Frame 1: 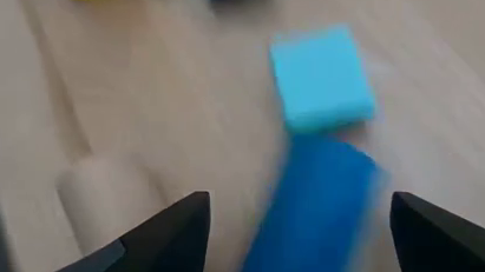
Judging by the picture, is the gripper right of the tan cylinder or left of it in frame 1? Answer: Right.
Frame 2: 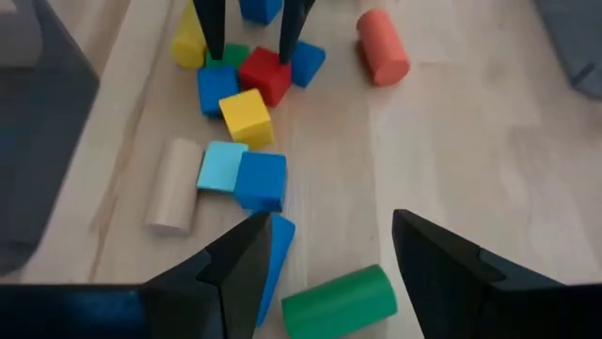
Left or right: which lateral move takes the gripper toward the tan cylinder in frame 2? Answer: Left.
